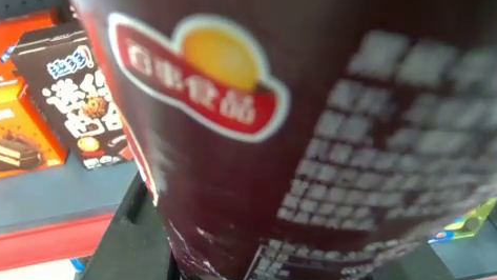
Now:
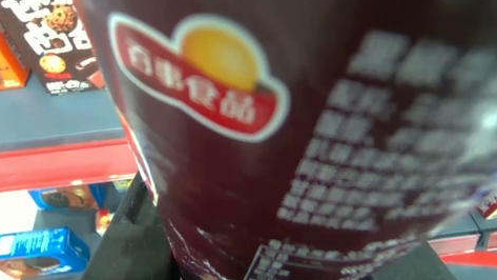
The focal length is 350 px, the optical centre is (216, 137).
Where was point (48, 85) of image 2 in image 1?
[85, 162]
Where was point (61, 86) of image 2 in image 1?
[96, 162]
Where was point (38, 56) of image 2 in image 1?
[76, 139]
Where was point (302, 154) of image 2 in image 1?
on the gripper
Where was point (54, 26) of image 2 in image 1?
[89, 114]
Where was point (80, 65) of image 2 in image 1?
[112, 143]
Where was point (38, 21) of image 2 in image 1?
[76, 111]
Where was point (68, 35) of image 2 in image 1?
[101, 119]
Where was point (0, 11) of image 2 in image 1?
[45, 106]
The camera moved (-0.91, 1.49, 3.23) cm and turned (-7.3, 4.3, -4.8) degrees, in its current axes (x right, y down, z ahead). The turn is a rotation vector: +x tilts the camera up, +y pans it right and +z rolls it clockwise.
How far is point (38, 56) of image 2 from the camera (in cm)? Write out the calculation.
Same point in image 1: (76, 139)
Lens distortion: small
With the camera's turn undone = (76, 139) rotated by (7.3, -4.3, 4.8) degrees = (45, 80)
Parallax in y = 80 - 56 = 24 px
Pixels from centre = 80 - 137 = -57 px
Depth = (focal length * move down - pixels from centre * move ahead) / parallax = (350 * 1.49 - (-57) * 3.23) / 24 = (521.5 - (-184.11)) / 24 = 705.61 / 24 = 29.4 cm
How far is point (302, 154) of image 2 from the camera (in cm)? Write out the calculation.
Same point in image 1: it moves with the camera, so can't triangulate
Depth by eye ≈ 3.8 cm
